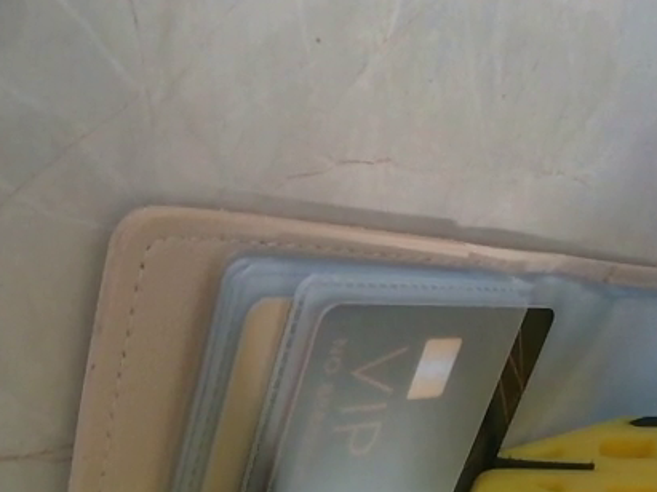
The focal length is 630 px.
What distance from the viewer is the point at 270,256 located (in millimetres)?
85

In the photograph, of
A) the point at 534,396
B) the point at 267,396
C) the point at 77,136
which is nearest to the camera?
the point at 77,136

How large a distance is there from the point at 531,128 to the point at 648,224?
0.050m

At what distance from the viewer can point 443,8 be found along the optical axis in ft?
0.291

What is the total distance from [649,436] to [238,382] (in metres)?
0.091

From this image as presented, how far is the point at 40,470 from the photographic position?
0.078 metres

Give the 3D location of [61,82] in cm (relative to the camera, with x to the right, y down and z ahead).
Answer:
(-2.8, -1.7, 6.4)

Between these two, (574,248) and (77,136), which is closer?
(77,136)

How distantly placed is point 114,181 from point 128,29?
0.016 metres

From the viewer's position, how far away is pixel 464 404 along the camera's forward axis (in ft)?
0.385

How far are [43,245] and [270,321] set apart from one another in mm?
31

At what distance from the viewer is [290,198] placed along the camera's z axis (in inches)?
3.37

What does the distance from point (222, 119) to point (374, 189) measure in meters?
0.027

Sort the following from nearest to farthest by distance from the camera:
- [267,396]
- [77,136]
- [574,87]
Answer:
[77,136]
[267,396]
[574,87]

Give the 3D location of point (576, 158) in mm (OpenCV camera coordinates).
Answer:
(44, -15, 117)

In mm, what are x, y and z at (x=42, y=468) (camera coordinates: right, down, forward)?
(-38, 30, 79)

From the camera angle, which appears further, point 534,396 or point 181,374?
point 534,396

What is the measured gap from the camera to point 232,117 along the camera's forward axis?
77mm

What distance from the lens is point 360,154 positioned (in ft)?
0.294

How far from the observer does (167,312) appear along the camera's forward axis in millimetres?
80

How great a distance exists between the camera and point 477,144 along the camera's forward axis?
102 mm
